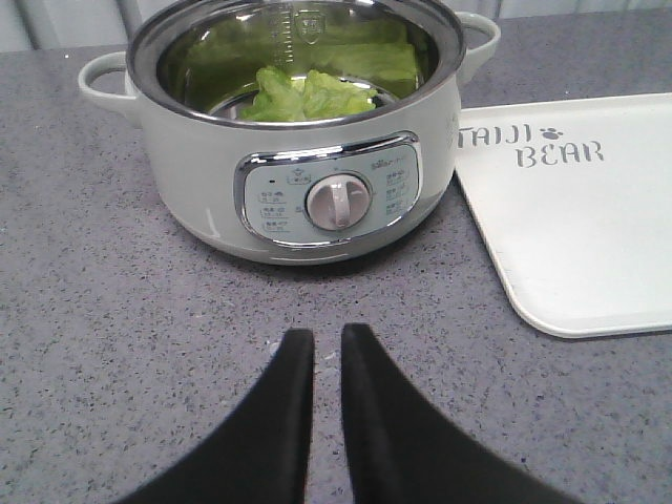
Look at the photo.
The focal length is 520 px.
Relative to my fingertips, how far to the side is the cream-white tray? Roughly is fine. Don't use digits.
eight inches right
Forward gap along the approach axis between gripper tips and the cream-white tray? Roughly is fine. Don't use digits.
thirteen inches
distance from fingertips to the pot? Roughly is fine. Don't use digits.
eight inches
